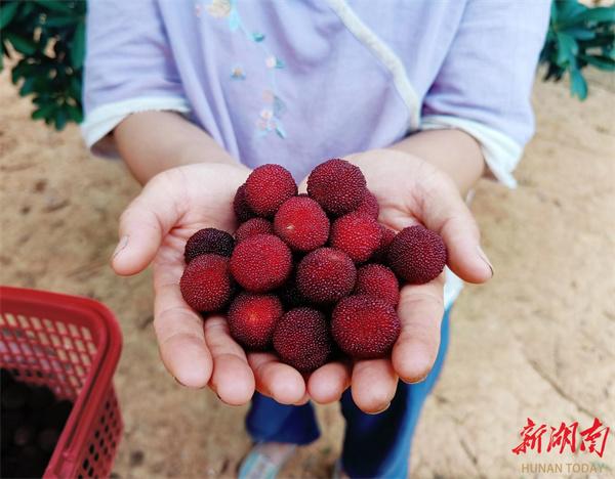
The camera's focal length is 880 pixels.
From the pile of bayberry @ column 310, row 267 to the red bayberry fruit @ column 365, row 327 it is 2 in.
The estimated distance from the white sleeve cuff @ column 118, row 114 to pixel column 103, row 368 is 6 in.
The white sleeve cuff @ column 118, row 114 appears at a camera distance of 22 in.
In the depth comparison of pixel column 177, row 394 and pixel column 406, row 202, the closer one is pixel column 406, row 202.
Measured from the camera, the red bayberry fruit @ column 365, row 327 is 17 in away.
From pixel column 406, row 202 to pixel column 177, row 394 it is 12 in.
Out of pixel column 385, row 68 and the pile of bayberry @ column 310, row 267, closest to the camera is the pile of bayberry @ column 310, row 267.
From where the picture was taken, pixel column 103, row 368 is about 21 in away.
